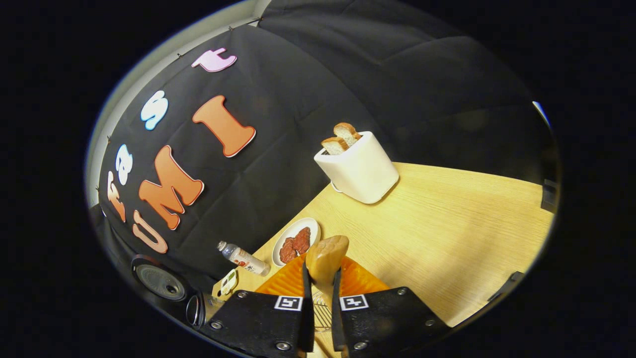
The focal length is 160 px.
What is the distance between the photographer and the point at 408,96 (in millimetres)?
440

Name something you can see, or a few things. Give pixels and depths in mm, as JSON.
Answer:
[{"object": "table", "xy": [446, 219], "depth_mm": 198}, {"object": "wooden spoon", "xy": [326, 258], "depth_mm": 98}]

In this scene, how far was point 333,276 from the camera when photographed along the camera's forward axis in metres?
0.099

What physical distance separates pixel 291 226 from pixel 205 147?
0.485 meters

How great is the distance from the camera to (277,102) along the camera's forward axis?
562 millimetres

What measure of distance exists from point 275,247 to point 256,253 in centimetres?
22.1

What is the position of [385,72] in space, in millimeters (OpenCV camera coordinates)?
(237, -455, 418)

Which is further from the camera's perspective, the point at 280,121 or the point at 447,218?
the point at 280,121

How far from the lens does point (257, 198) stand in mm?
620

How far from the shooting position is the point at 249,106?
528 millimetres

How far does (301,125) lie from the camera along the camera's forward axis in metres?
0.618

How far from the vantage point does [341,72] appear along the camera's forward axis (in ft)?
1.763

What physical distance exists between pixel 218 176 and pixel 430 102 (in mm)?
860

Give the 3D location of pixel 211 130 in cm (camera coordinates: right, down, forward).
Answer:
(-43.1, -23.3, 49.7)

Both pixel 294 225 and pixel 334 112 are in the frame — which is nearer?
pixel 294 225

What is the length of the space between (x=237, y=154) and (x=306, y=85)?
0.444 m

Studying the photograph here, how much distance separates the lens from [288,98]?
1.876 ft
